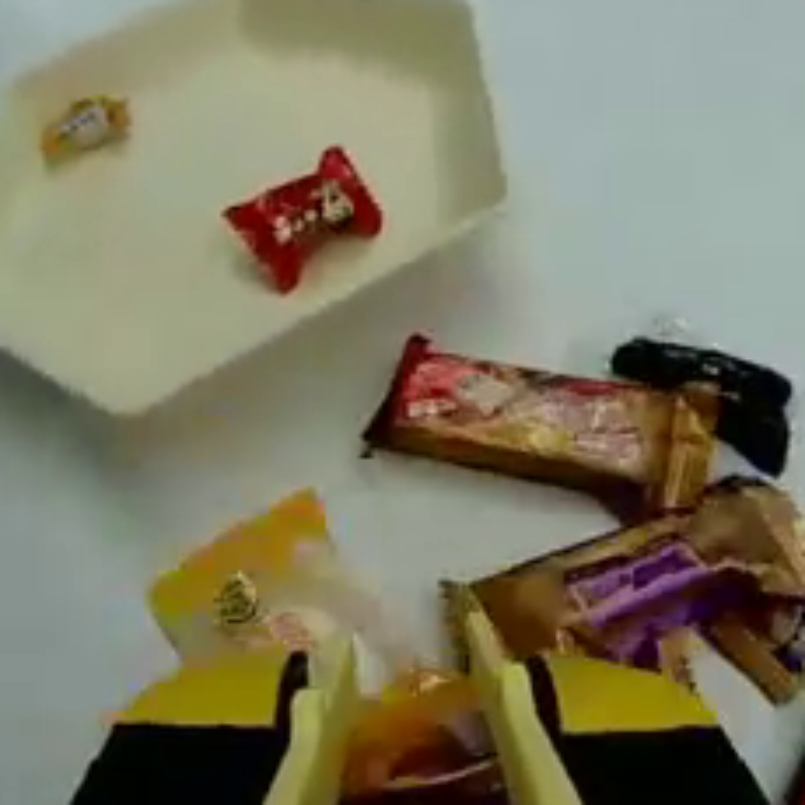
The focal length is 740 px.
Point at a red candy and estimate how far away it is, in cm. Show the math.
Pixel: (285, 222)
Opposite edges: (254, 253), (361, 181)
Size in pixels = sqrt((361 - 254)^2 + (253 - 181)^2) = 129 px
Real size ≈ 4.1 cm
Distance from the camera = focal length * real size / size in pixels = 740 * 4.1 / 129 = 23.5 cm
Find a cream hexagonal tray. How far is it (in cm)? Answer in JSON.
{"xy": [99, 267], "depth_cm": 23.8}
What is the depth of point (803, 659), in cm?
14.1
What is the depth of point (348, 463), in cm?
19.2
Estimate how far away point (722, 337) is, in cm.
20.5
